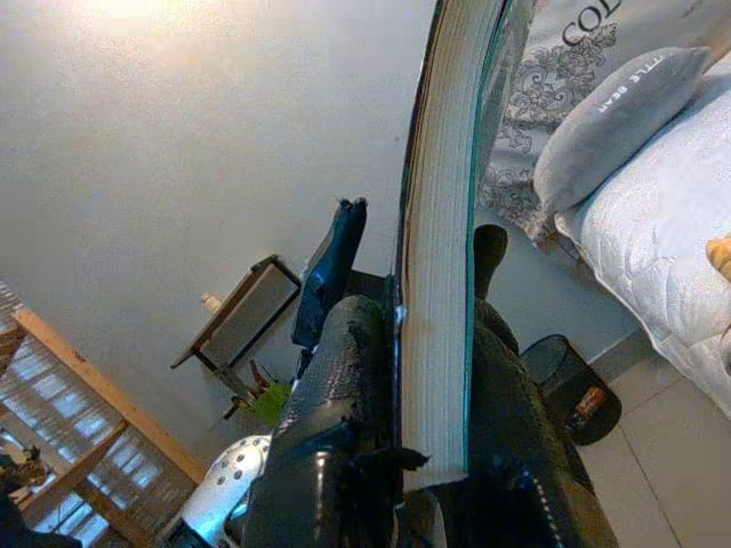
Range to the spot at pixel <637, 21>?
A) 107.3 cm
B) 73.9 cm
C) 51.0 cm
Answer: A
Quick one: depth of the spot at pixel <701, 369>?
A) 47.9 cm
B) 80.7 cm
Answer: A
how far is it the spot at pixel <701, 369> to the spot at pixel <450, 40>
A) 28.3 cm
B) 55.1 cm
Answer: B
